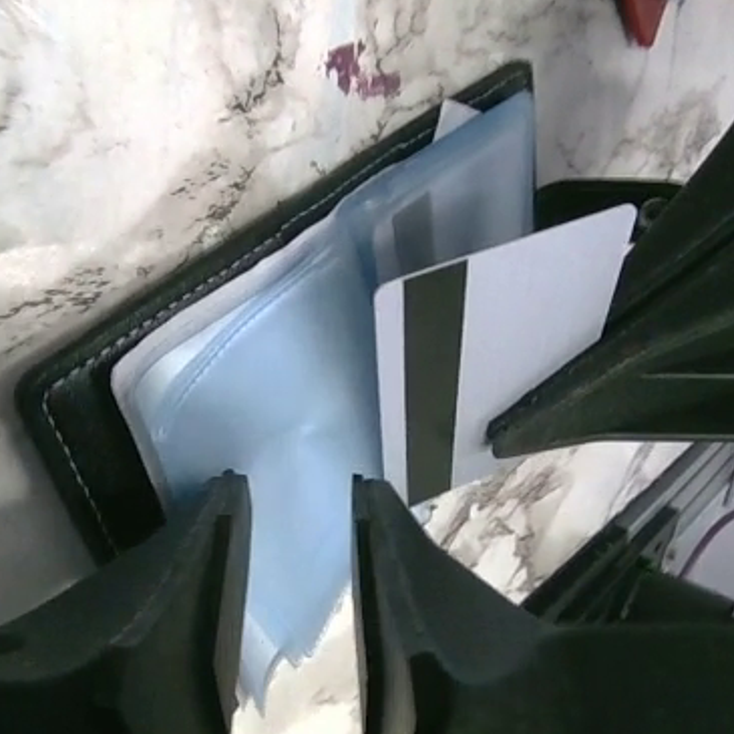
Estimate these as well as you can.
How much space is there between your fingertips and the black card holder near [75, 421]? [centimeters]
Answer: 4.5
